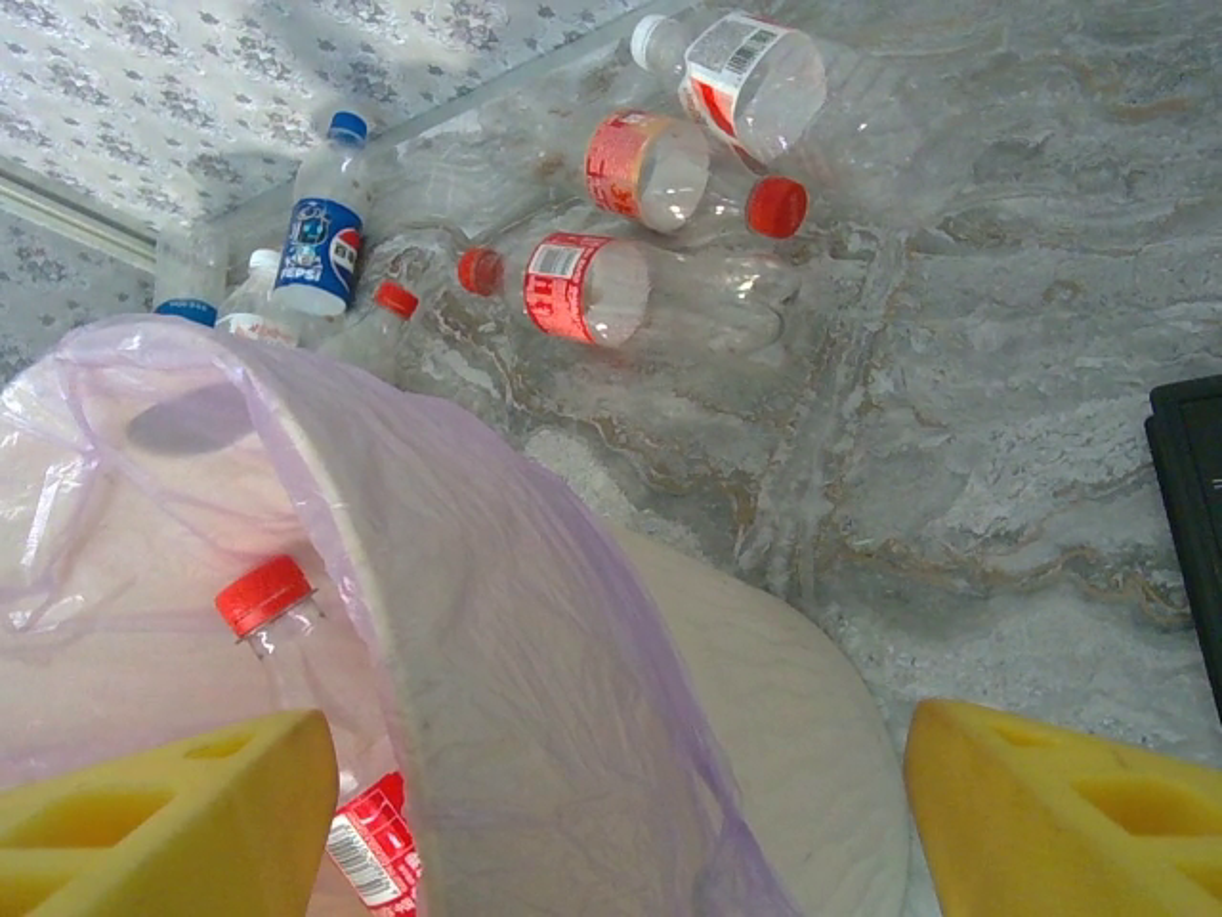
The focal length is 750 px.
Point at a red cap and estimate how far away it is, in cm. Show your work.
Pixel: (273, 587)
Edge pixels: (223, 618), (300, 571)
Span in pixels = √((300 - 223)² + (618 - 571)²) = 90 px
Real span ≈ 3.1 cm
Distance = focal length × real span / span in pixels = 750 × 3.1 / 90 = 25.8 cm
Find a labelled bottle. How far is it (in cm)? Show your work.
Pixel: (600, 291)
Edge pixels: (621, 347), (633, 240)
Span in pixels = √((633 - 621)² + (347 - 240)²) = 108 px
Real span ≈ 6.3 cm
Distance = focal length × real span / span in pixels = 750 × 6.3 / 108 = 43.8 cm
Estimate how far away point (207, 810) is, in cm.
6.7
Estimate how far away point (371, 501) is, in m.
0.114
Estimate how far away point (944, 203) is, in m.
0.376
